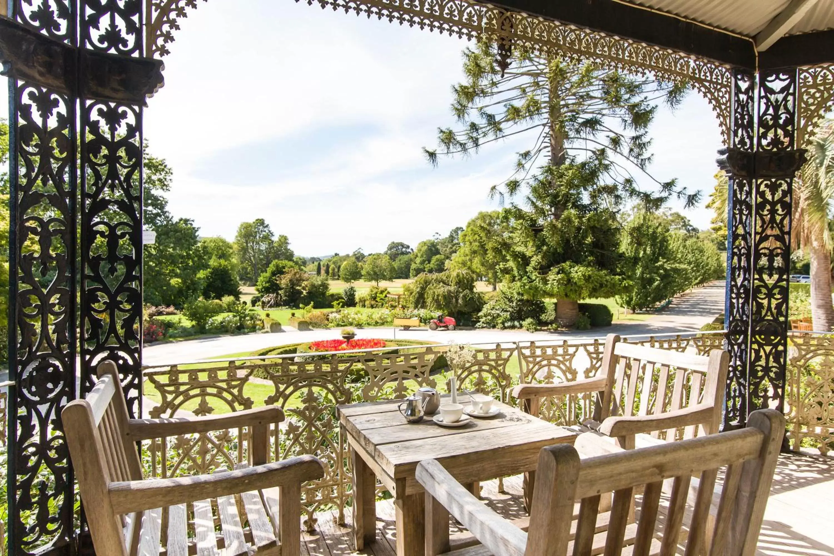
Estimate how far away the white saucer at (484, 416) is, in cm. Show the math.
Edge pixels: (463, 412), (500, 412)
Actual size ~ 15.4 cm
Apparent size = 500 - 463 = 37 px
Focal length ~ 480 px
Depth = focal length * actual size / apparent size = 480 * 15.4 / 37 = 199.8 cm
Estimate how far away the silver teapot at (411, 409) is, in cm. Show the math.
Edge pixels: (412, 395), (412, 422)
Actual size ~ 11.3 cm
Apparent size = 422 - 395 = 27 px
Depth = focal length * actual size / apparent size = 480 * 11.3 / 27 = 200.9 cm
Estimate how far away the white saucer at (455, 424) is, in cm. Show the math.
Edge pixels: (432, 419), (470, 421)
Actual size ~ 15.2 cm
Apparent size = sqrt((470 - 432)**2 + (421 - 419)**2) = 38 px
Depth = focal length * actual size / apparent size = 480 * 15.2 / 38 = 192.0 cm
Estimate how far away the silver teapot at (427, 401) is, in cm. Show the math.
Edge pixels: (428, 386), (428, 415)
Actual size ~ 12.0 cm
Apparent size = 415 - 386 = 29 px
Depth = focal length * actual size / apparent size = 480 * 12.0 / 29 = 198.6 cm
